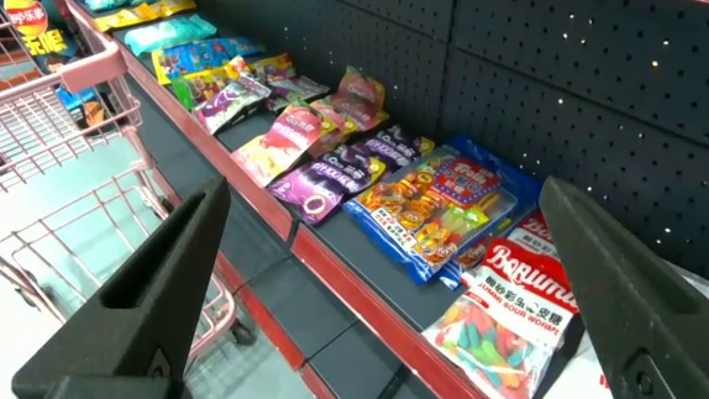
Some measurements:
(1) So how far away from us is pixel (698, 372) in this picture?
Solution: 0.065 m
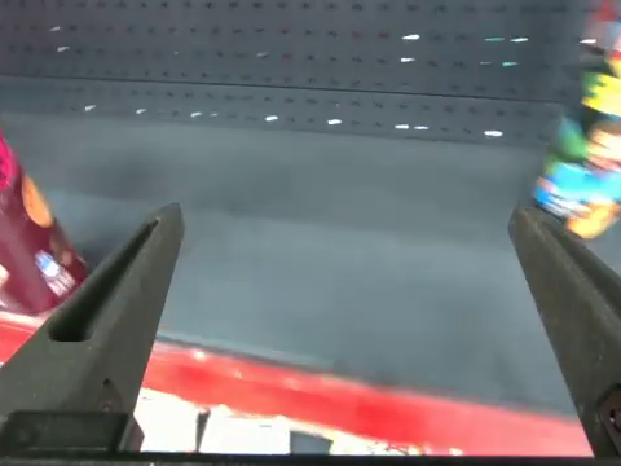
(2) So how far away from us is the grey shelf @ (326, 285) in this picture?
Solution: 0.325 m
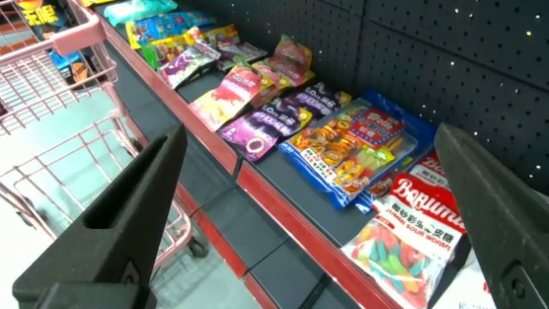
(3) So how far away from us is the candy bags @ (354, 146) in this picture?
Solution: 0.540 m
